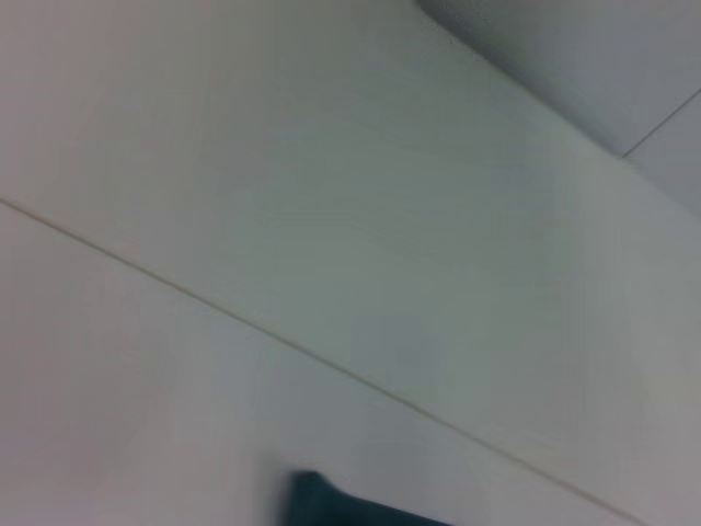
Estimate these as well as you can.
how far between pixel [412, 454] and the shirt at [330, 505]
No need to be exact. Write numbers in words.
Sixty-six millimetres.

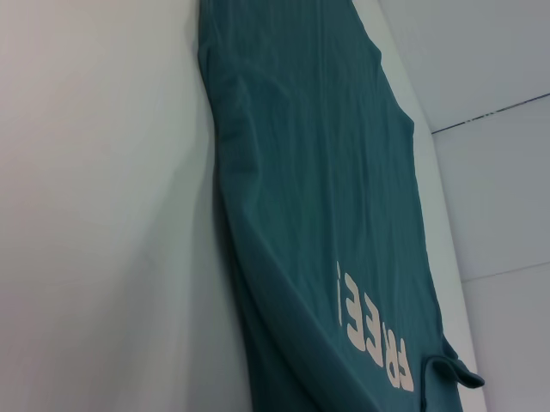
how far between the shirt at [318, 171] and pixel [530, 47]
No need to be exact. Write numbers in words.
Eight hundred twenty-five millimetres.

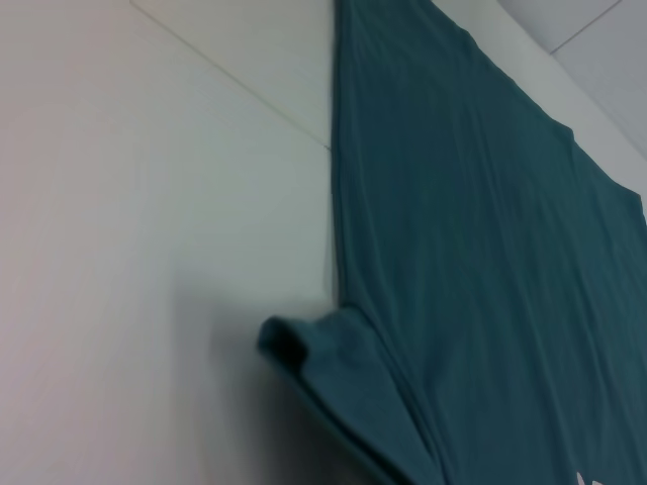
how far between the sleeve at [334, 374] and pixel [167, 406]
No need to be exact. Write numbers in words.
Seventy-two millimetres.

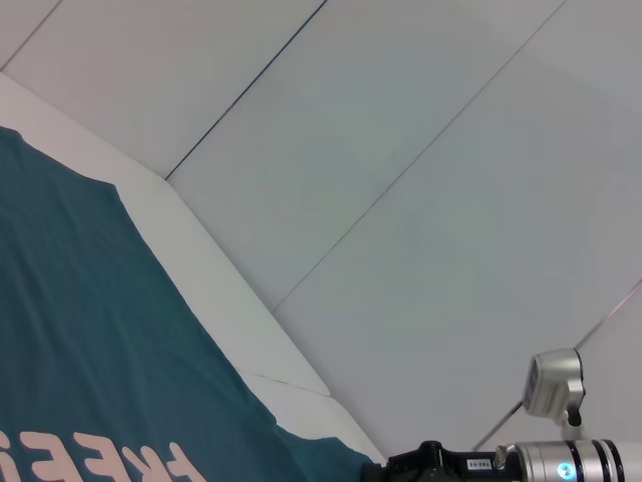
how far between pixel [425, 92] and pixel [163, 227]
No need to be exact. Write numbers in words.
Four hundred seventy-five millimetres.

